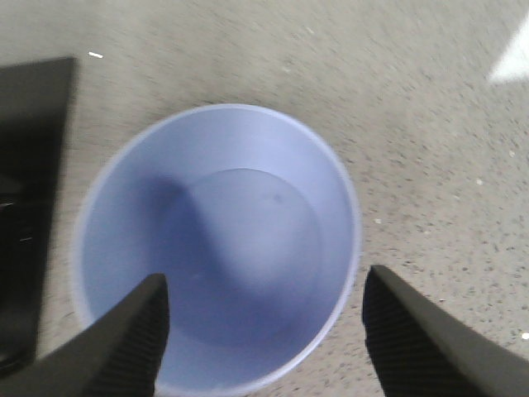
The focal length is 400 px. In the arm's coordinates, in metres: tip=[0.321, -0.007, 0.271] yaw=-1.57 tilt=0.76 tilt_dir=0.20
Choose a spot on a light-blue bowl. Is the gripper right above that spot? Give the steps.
Light-blue bowl: at (226, 198)
Where the gripper would land: (304, 320)
Offset right in the image ~ -0.052 m
Offset up in the image ~ 0.083 m
Image right, in the arm's axes = (cos(yaw), sin(yaw)) = (cos(-1.57), sin(-1.57)) = (0.001, -1.000)
Image up, in the arm's axes = (-sin(yaw), cos(yaw)) = (1.000, 0.001)
Move = offset right * image right + offset up * image up = -0.052 * (0.001, -1.000) + 0.083 * (1.000, 0.001) = (0.083, 0.052) m
Target = tip + move = (0.321, -0.007) + (0.083, 0.052) = (0.404, 0.045) m
Length of the move = sqrt(0.083**2 + 0.052**2) = 0.098 m
Lined up (within 0.02 m)? 0.098 >= 0.02, so no
